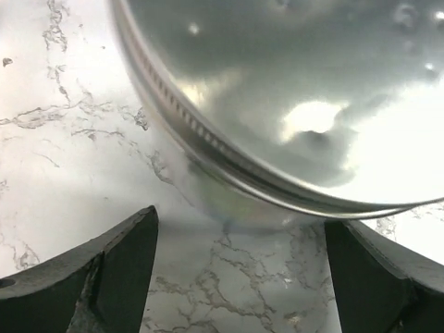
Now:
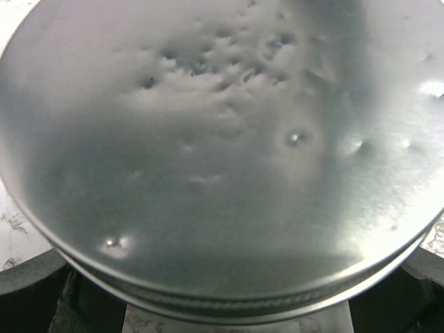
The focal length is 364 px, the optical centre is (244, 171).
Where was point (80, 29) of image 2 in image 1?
out of view
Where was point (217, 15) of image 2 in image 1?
out of view
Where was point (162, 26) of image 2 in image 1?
out of view
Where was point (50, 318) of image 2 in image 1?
on the gripper
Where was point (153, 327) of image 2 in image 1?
on the gripper
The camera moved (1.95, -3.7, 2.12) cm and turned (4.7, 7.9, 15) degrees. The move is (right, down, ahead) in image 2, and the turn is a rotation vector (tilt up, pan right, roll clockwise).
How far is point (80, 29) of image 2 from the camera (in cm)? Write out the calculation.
In image 1: out of view, so can't triangulate
Depth by eye: about 6.7 cm
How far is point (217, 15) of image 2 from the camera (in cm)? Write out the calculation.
In image 1: out of view, so can't triangulate
Depth by eye: about 6.7 cm
